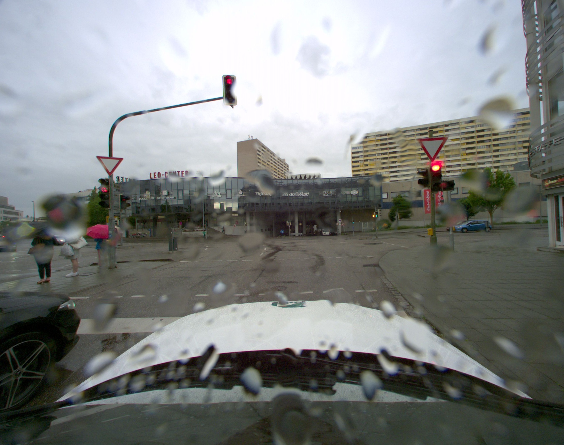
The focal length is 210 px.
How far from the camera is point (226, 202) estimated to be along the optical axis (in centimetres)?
4332

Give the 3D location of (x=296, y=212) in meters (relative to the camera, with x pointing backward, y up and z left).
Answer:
(-50.19, 2.13, -2.49)

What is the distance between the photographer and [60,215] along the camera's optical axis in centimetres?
7098

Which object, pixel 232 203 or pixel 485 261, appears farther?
pixel 232 203

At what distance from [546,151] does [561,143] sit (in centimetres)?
172

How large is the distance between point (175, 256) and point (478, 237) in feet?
72.9

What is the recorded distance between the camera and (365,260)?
8.21 meters

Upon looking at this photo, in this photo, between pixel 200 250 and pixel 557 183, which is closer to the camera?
pixel 557 183

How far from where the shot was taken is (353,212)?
54.1m

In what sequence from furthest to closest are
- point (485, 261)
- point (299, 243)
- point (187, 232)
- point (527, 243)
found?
point (187, 232) → point (299, 243) → point (527, 243) → point (485, 261)

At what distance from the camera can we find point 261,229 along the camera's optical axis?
53736mm

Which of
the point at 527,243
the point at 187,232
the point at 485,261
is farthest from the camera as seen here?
the point at 187,232

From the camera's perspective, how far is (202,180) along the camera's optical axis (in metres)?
42.2

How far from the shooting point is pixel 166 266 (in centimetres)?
815

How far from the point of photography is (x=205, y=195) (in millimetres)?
42829

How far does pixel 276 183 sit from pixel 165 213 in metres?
23.5

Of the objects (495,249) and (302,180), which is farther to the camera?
(302,180)

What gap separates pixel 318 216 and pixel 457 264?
165 feet

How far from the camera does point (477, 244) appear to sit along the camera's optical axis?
12056 millimetres

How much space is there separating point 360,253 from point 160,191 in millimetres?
43990

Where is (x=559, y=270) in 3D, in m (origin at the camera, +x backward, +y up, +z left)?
(-5.44, -1.26, -7.05)

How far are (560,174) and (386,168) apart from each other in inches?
302

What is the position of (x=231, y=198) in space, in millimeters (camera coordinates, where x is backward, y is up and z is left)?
(-43615, 4728, 11194)
